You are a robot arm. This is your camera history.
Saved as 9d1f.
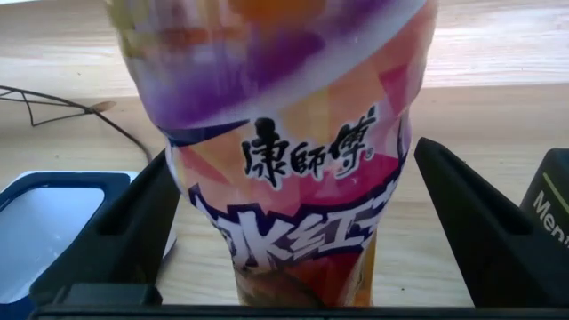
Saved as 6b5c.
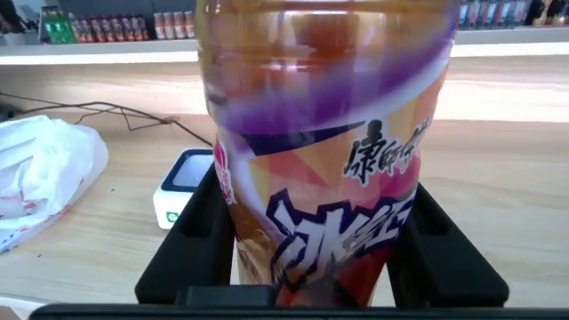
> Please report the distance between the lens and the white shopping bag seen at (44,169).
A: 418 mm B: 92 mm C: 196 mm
A
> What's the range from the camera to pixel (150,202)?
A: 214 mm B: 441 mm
B
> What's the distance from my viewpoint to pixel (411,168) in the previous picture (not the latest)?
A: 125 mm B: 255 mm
B
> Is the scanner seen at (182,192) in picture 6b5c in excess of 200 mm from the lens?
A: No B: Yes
B
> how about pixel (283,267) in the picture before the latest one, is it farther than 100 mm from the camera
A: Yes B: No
B
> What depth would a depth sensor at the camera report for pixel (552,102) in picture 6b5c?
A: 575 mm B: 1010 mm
A
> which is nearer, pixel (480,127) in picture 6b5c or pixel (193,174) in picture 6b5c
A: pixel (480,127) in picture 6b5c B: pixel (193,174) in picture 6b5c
B
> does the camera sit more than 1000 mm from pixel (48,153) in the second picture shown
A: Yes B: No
B
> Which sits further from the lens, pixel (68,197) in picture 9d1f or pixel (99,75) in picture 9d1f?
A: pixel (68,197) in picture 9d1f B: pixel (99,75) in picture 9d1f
B
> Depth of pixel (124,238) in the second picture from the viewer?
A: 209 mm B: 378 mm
B
